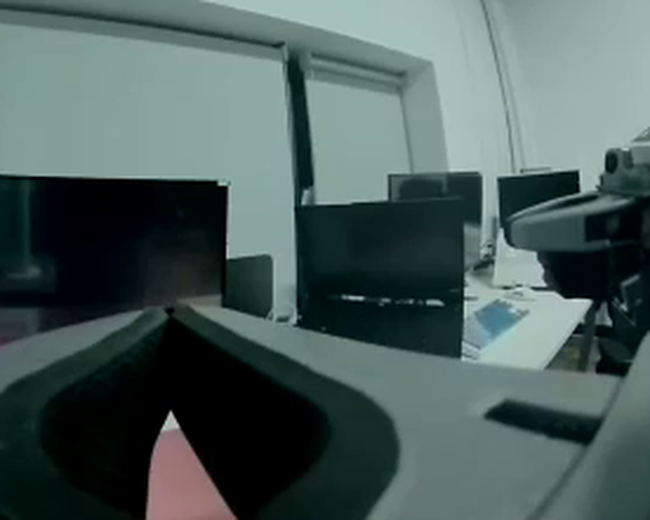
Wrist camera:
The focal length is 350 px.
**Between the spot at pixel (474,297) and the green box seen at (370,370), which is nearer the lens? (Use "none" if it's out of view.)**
none

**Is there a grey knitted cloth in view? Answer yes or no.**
no

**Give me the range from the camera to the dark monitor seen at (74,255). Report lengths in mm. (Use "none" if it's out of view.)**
Roughly 549 millimetres.

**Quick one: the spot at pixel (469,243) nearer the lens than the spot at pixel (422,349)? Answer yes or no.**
no

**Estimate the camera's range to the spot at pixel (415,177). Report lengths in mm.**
I'd say 1198 millimetres.

